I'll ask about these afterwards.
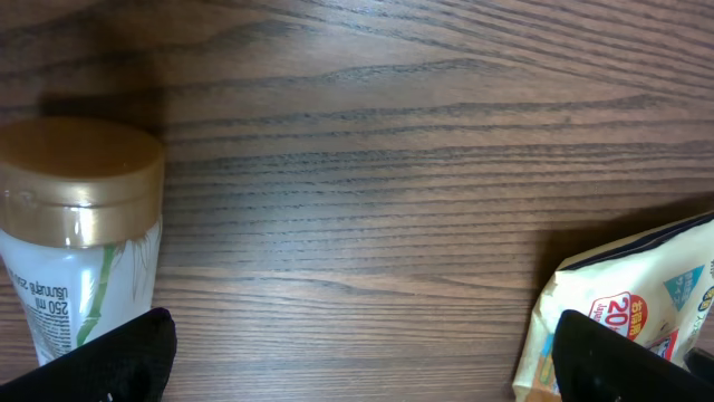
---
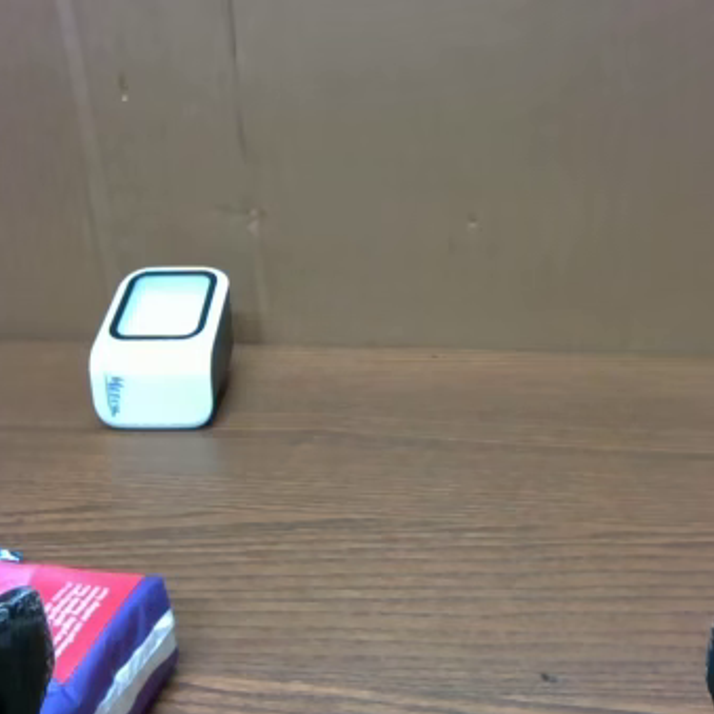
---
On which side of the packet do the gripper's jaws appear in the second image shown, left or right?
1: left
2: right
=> 2
